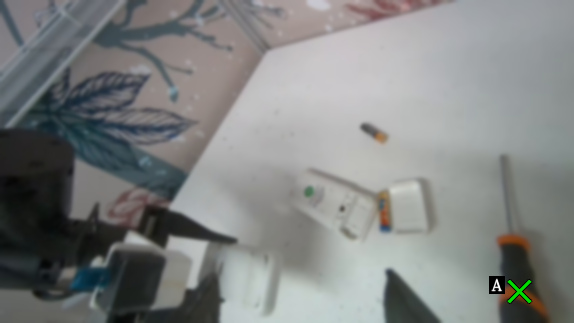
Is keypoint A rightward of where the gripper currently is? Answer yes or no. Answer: Yes
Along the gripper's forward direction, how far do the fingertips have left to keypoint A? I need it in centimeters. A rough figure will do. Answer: 4 centimeters
